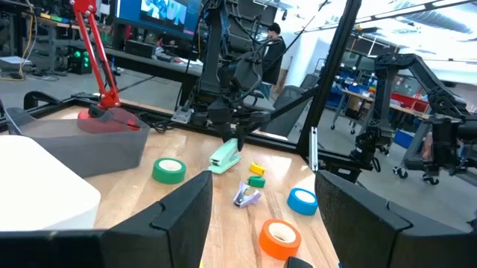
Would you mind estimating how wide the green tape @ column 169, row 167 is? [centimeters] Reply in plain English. Roughly 6.0 cm.
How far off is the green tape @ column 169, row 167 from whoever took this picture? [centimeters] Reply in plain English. Maybe 46.4 cm.
